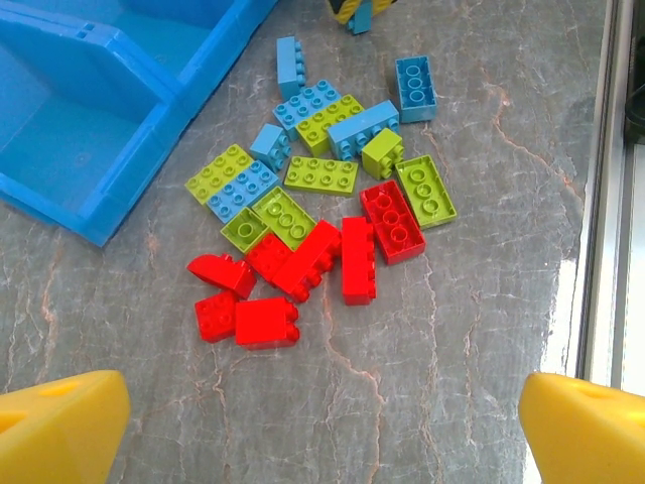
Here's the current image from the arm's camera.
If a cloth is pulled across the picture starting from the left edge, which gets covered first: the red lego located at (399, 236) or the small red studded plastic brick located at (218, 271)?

the small red studded plastic brick

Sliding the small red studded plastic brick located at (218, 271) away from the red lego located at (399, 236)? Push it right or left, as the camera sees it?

left

